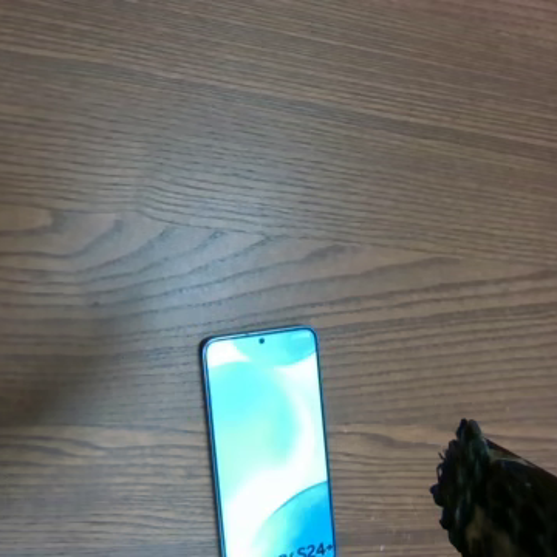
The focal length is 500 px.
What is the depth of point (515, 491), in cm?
7.8
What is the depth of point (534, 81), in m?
0.380
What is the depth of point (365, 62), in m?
0.341
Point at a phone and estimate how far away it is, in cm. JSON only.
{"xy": [262, 364], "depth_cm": 30.9}
